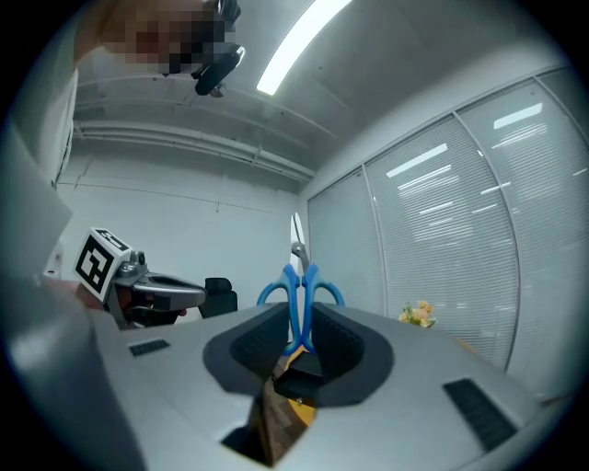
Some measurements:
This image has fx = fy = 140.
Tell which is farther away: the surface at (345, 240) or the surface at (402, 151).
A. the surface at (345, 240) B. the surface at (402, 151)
A
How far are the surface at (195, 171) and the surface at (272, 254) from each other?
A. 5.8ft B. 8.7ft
A
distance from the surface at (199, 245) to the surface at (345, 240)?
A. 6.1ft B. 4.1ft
A
